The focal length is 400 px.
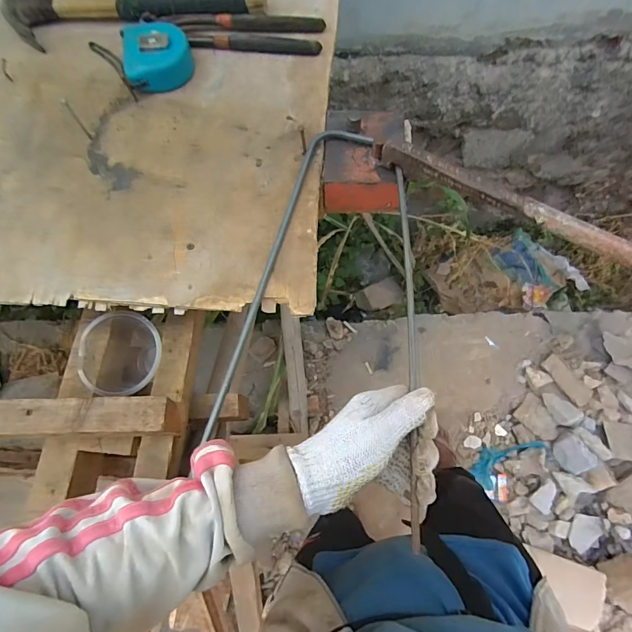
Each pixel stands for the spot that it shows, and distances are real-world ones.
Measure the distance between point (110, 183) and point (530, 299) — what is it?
1.646 metres

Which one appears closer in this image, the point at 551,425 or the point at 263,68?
the point at 263,68

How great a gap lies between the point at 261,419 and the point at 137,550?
3.184 feet

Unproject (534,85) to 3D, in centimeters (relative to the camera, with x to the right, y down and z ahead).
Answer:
(72.8, -76.8, 134.8)

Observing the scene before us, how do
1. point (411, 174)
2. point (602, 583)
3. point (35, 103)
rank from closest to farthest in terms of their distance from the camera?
point (411, 174) → point (35, 103) → point (602, 583)

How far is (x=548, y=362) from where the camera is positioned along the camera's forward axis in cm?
135.0

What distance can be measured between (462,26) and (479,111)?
0.266 m

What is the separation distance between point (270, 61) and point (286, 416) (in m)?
0.992

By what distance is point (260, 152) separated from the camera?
45.9cm

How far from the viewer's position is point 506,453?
1.272 meters

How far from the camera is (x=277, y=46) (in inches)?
19.86

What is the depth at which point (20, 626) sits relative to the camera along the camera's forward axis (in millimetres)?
222

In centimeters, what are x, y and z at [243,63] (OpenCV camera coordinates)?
(-9.1, -31.6, 50.5)

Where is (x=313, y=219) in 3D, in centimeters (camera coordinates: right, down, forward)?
(-0.3, -10.3, 43.2)

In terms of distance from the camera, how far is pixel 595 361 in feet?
4.384

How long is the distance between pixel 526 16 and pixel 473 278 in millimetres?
999

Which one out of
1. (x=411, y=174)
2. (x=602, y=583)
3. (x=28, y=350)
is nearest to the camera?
(x=411, y=174)

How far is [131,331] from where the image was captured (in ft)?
1.726

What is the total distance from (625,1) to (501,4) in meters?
0.356

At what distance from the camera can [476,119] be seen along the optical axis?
4.650ft

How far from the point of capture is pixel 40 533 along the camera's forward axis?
10.68 inches

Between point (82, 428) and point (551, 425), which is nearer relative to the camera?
point (82, 428)

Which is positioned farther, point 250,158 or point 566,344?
point 566,344
